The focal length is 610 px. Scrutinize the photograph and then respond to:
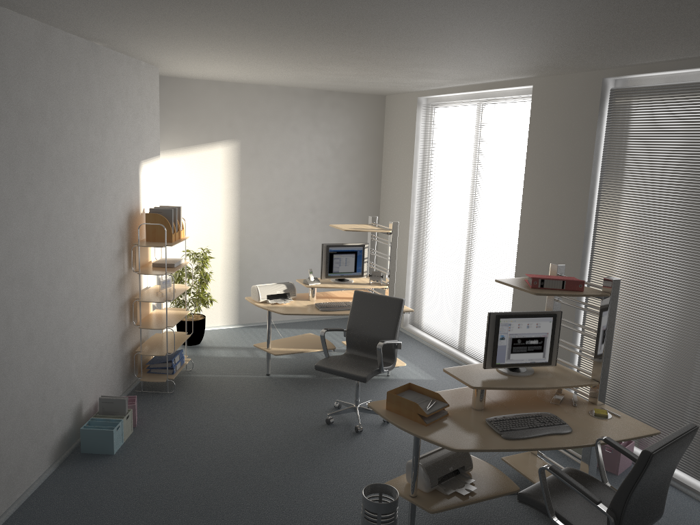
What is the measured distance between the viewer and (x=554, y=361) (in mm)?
4010

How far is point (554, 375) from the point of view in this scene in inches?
156

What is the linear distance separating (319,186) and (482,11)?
194 inches

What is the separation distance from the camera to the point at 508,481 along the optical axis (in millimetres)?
3810

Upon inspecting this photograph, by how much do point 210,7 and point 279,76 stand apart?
10.3 feet

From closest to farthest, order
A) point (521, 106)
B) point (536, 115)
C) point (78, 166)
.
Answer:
point (78, 166), point (536, 115), point (521, 106)

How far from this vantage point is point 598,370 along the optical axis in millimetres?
3894

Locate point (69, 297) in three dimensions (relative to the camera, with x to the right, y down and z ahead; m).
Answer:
(-2.03, 0.25, 4.38)

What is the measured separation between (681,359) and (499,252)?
2.27 metres

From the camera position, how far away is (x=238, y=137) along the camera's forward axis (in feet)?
23.8

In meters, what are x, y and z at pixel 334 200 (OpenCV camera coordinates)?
(-0.20, -0.81, 7.96)

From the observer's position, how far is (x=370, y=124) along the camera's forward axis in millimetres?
7971

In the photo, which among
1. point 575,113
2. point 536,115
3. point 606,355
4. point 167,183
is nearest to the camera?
point 606,355

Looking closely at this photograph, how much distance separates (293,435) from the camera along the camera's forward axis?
4.88m

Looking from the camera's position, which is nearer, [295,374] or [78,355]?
[78,355]

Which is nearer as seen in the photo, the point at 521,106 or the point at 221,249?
the point at 521,106

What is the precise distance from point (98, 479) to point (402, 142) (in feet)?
17.1

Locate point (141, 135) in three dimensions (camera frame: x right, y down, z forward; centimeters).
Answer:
(-194, -118, 564)

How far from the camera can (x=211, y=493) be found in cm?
403

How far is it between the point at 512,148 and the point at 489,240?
3.15 feet

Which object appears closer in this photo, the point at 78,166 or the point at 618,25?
the point at 618,25

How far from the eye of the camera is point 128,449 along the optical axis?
14.9 ft

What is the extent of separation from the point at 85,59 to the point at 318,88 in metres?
3.41
